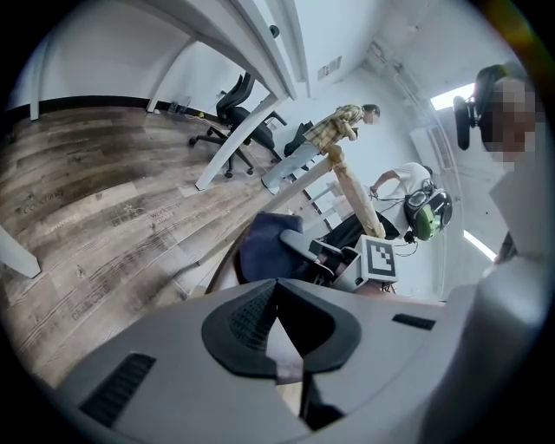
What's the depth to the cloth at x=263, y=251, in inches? 8.6 in
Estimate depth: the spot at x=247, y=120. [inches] 20.6 in
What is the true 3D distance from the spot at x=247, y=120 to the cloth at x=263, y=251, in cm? 60.5 cm
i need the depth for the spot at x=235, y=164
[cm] 130.1 cm
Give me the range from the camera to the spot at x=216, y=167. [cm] 67.8 cm
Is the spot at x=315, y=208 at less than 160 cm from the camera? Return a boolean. False
